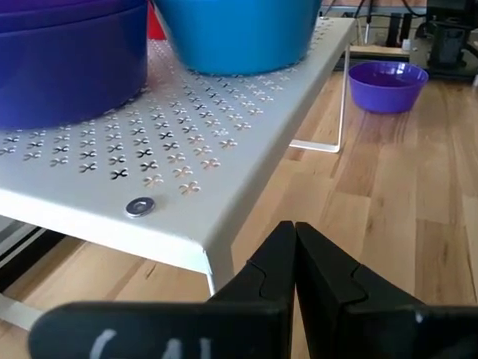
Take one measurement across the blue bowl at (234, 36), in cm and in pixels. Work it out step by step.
True span ≈ 9.2 cm
Edge pixels: (168, 37), (310, 37)
Span in the image = 310 − 168 = 142 px
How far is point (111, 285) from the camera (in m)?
0.27
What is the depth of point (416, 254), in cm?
28.4
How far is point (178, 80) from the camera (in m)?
0.22
